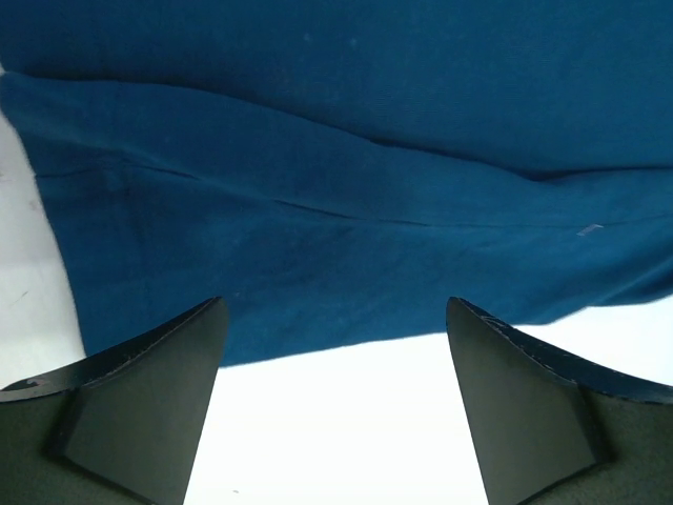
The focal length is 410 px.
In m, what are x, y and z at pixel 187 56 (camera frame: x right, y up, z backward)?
(-0.051, 0.068, -0.137)

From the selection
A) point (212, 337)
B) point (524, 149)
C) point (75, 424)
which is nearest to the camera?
point (75, 424)

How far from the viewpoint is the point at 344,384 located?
231mm

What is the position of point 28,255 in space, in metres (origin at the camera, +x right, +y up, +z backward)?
(-0.115, 0.001, -0.152)

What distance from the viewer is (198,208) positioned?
0.161m

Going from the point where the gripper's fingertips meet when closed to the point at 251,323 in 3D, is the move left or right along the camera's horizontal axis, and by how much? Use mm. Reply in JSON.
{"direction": "left", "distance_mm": 39}

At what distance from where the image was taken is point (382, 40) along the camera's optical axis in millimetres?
151

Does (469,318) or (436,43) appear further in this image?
(436,43)

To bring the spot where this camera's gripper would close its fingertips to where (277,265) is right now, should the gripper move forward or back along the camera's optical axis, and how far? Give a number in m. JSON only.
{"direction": "forward", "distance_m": 0.034}

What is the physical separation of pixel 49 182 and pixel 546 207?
22.0 centimetres

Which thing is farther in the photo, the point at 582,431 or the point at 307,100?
the point at 307,100

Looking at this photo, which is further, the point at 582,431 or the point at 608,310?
the point at 608,310

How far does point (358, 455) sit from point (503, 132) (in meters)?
0.208

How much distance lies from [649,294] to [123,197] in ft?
1.020

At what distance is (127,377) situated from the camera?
8.2 cm

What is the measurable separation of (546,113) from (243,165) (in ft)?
0.450

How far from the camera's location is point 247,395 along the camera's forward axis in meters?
0.214

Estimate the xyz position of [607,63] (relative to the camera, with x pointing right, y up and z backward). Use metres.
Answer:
(0.121, 0.088, -0.183)

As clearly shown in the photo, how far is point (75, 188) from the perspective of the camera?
146 mm

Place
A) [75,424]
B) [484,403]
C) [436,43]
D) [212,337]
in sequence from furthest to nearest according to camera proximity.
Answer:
1. [436,43]
2. [212,337]
3. [484,403]
4. [75,424]

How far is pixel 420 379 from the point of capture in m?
0.247

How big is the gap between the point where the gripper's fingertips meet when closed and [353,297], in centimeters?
5.5

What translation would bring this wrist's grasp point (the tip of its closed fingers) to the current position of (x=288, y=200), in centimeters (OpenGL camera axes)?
(-1.9, 4.1, -2.0)

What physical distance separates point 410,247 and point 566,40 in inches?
4.32

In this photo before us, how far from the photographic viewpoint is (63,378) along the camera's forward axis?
0.256 feet

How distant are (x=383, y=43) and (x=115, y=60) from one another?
3.64 inches

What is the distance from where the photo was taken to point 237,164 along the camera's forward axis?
0.512 ft
